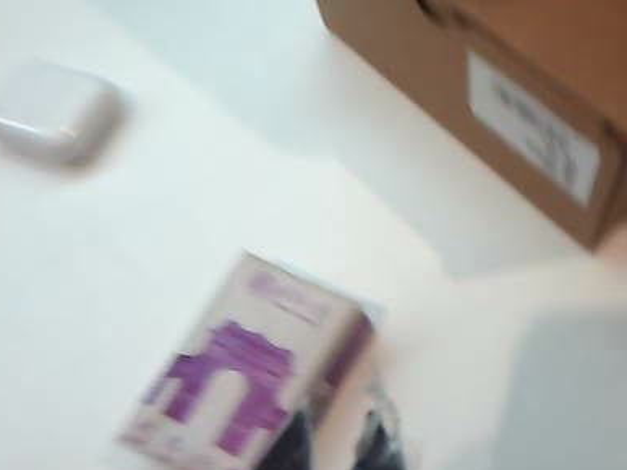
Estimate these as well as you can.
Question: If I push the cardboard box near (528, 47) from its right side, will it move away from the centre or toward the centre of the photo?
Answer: Toward the centre.

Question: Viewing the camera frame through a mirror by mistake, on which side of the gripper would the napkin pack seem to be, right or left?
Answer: Right.

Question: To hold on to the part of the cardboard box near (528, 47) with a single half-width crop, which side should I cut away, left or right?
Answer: Left.

